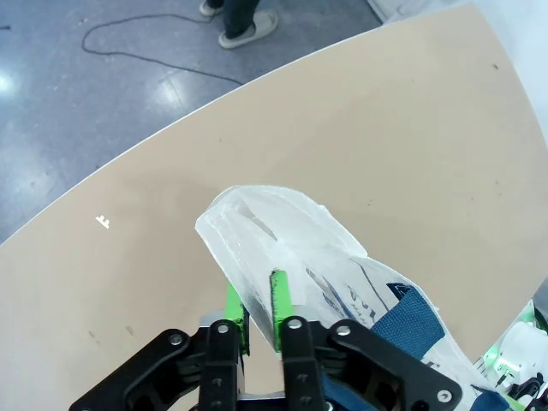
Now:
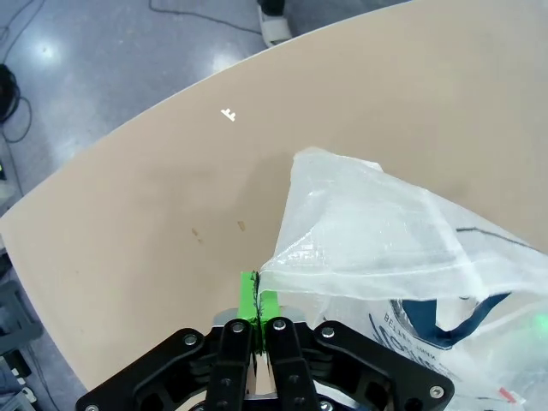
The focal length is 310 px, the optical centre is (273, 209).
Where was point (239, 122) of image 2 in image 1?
[118, 229]
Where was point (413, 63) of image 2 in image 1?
[309, 135]
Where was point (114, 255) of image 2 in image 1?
[36, 352]
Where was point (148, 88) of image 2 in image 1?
[84, 136]
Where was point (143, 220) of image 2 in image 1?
[52, 323]
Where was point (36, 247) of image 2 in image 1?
out of view
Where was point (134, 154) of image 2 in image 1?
[34, 262]
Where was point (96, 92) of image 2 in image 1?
[35, 141]
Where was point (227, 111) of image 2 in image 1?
[106, 218]
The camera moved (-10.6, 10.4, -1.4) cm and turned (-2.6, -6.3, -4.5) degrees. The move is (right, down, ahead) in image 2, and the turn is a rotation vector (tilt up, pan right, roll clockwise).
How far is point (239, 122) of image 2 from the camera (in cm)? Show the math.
In image 1: (118, 229)
Lens distortion: too large to triangulate
Depth by eye: about 37.4 cm
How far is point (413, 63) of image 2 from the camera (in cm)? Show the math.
In image 1: (309, 135)
Lens distortion: too large to triangulate
Depth by eye: about 37.2 cm
